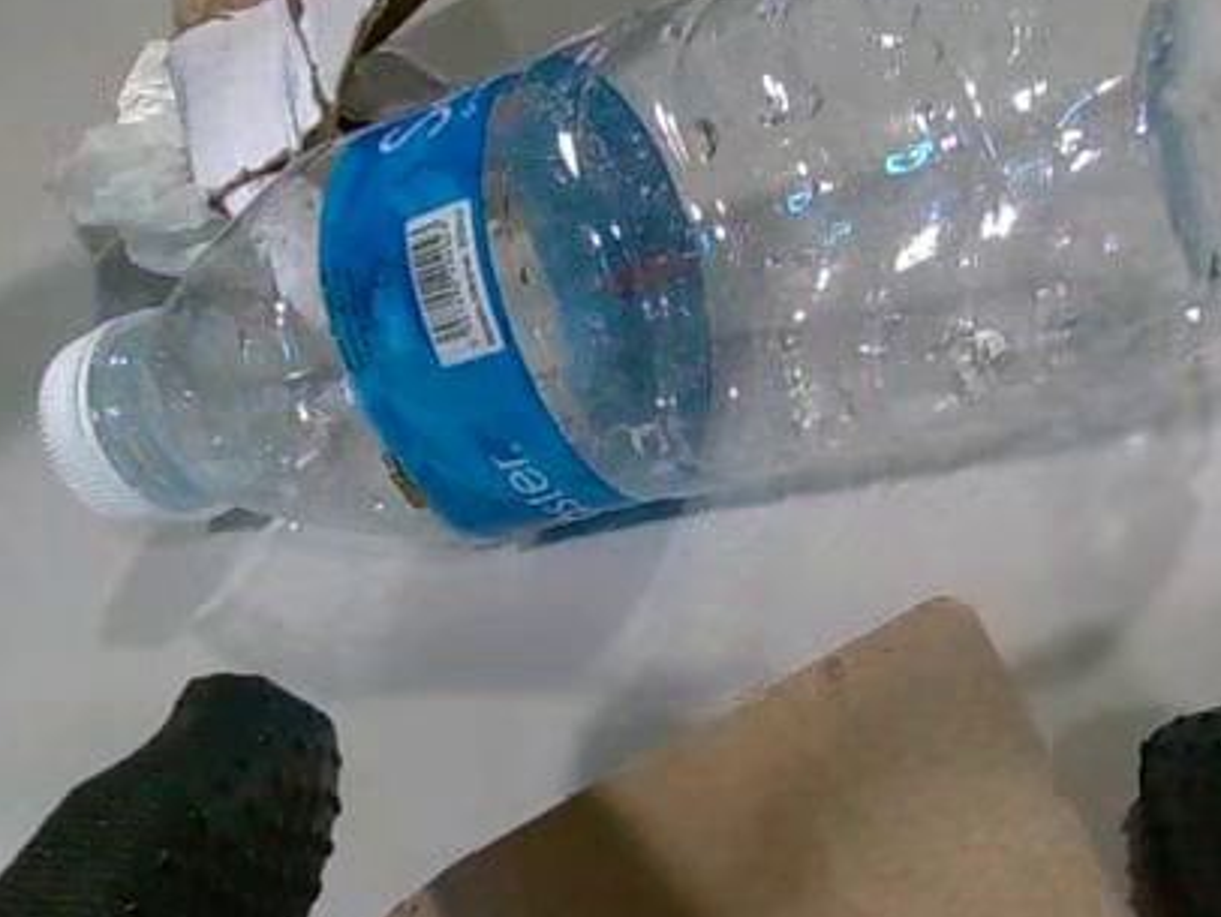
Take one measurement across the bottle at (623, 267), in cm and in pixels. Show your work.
Real size ≈ 5.4 cm
Edge pixels: (585, 39), (662, 502)
Apparent size = √((662 − 585)² + (502 − 39)²) = 469 px
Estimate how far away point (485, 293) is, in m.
0.135
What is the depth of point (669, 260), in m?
0.133
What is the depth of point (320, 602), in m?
0.186
